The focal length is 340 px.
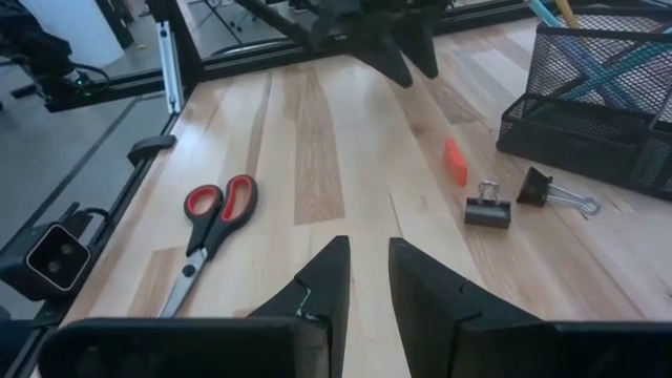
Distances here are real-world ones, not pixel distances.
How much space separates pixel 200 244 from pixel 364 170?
0.168m

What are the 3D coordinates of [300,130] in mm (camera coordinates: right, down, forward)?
(-45, -75, 425)

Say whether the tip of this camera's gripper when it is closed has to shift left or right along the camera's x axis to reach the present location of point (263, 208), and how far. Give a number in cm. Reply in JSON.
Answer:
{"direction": "left", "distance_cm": 8.1}

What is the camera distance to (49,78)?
1.917 ft

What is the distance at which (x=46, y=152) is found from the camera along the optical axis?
2.351 m

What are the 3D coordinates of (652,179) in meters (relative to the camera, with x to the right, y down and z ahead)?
(0.239, -0.009, 0.255)

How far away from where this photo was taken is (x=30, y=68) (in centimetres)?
56.7

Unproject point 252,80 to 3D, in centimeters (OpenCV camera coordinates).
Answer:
(-14.6, -19.0, 58.6)

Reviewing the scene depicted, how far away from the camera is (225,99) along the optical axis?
541 mm

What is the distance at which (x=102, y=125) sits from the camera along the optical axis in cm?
254.7

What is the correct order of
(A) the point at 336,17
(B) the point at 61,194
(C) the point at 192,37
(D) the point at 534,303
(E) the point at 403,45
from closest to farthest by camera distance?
(D) the point at 534,303
(A) the point at 336,17
(E) the point at 403,45
(C) the point at 192,37
(B) the point at 61,194

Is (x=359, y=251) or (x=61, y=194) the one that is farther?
(x=61, y=194)

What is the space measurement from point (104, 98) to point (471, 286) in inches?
29.20

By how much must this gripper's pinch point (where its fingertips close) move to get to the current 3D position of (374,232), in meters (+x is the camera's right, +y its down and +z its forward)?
(0.020, 0.016, 0.171)

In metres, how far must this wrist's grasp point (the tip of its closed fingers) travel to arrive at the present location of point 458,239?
0.174

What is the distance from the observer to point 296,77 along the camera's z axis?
561 mm

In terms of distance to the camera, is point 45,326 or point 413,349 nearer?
point 413,349

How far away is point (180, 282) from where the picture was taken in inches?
10.62

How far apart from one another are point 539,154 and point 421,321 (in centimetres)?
29.1

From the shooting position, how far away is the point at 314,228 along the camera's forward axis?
0.294m

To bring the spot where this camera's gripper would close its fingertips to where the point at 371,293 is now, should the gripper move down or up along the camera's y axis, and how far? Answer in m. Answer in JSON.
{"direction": "down", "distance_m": 0.054}

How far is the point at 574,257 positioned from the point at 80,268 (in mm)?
386

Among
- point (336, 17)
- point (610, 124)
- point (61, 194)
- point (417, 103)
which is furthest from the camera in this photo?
point (61, 194)

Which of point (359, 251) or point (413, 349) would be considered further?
point (359, 251)

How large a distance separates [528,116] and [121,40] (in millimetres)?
3914

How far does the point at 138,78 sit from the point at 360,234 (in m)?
0.582

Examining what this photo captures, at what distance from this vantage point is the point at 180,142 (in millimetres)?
456
